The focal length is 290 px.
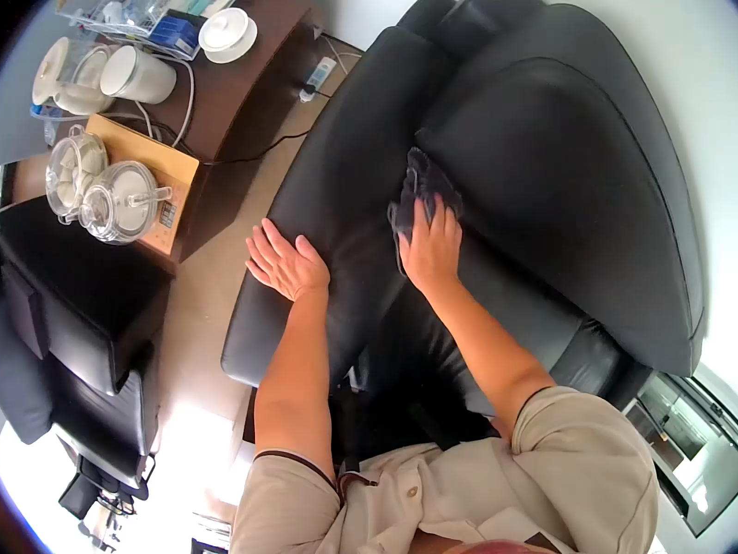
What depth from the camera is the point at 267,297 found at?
471 millimetres

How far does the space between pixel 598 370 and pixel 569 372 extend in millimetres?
252

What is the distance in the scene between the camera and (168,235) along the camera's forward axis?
459 mm

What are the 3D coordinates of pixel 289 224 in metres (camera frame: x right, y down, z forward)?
(-0.123, -0.080, 0.425)

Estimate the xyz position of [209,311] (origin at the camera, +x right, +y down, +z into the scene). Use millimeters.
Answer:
(-750, 164, 1183)

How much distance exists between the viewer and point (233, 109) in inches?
17.10

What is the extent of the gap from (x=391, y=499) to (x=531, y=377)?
230 millimetres

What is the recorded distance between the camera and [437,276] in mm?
417

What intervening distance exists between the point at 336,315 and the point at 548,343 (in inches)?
32.80

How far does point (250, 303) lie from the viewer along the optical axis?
47.5 centimetres

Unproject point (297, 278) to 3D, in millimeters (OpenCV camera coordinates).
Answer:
(-111, 3, 433)

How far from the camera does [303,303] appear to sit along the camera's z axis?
0.418 meters

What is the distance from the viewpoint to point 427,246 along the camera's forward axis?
0.415 meters

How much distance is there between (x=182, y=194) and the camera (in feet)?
1.423

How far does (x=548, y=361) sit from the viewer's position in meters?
0.913
